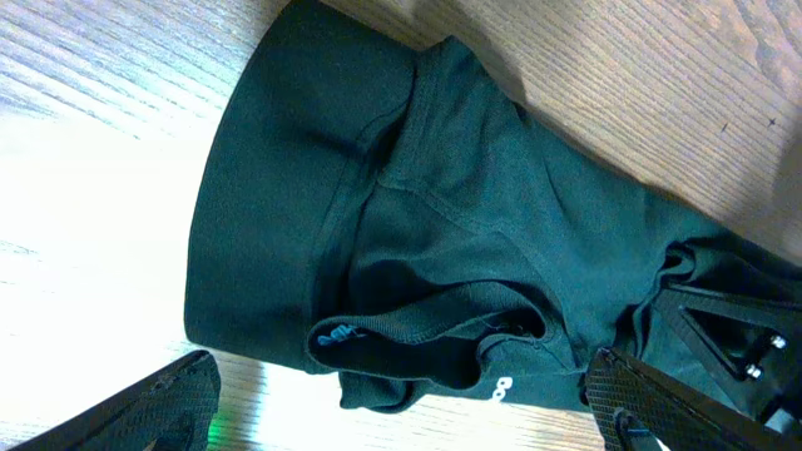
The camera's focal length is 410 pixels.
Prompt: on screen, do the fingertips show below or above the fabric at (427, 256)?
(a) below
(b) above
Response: a

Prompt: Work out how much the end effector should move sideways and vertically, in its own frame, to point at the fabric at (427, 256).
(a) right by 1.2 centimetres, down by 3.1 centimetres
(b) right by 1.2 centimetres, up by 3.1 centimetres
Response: a

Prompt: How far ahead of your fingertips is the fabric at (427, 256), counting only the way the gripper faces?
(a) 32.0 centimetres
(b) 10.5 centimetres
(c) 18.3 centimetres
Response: b

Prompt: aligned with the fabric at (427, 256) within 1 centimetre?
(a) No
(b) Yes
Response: a

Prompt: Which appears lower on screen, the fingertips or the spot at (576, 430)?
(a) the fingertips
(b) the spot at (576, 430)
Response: b

